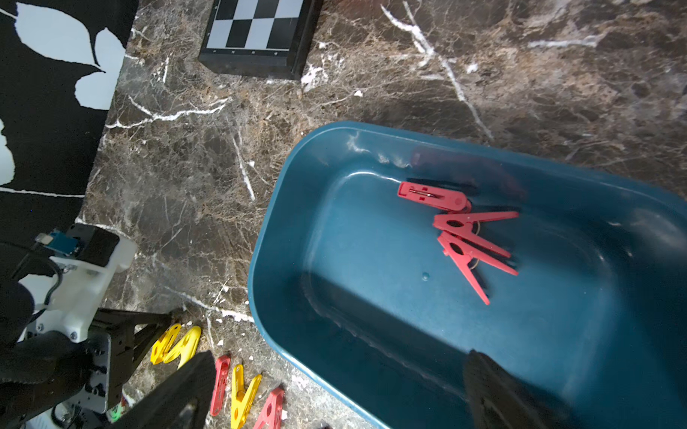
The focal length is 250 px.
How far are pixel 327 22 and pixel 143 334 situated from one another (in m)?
0.39

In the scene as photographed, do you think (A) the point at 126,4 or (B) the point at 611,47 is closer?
(B) the point at 611,47

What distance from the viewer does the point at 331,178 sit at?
0.789ft

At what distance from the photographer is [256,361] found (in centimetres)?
26.2

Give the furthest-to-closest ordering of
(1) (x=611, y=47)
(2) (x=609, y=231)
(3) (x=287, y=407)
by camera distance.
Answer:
1. (3) (x=287, y=407)
2. (1) (x=611, y=47)
3. (2) (x=609, y=231)

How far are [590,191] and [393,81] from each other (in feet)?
0.57

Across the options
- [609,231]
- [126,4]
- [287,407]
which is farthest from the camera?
[126,4]

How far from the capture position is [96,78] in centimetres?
45.9

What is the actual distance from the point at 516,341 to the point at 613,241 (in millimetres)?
85

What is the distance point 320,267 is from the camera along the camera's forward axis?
0.24m

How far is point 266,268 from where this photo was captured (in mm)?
203

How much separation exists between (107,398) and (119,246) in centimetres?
12.3

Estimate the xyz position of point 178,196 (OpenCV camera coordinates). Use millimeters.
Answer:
(-224, -22, 338)

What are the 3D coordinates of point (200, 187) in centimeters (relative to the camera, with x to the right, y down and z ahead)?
(-18.7, -3.3, 32.5)

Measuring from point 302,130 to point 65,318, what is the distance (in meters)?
0.26

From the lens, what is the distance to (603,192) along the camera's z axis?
13.1 cm

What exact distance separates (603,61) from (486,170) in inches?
4.99

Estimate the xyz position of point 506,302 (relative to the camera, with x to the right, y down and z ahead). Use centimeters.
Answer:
(11.9, 6.0, 18.7)

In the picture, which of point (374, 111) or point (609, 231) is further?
point (374, 111)

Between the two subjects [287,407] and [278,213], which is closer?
[278,213]

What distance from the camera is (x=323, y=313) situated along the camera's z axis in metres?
0.23

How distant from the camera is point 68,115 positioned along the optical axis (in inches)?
17.23

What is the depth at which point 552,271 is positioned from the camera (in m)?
0.18
